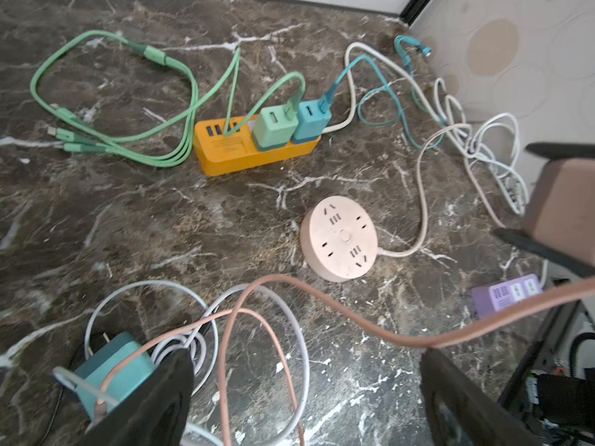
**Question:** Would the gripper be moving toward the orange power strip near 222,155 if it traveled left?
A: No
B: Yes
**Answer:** B

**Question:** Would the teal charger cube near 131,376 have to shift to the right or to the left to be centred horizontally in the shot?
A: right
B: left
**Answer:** A

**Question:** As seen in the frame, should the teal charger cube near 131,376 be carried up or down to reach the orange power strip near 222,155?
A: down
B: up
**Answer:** B

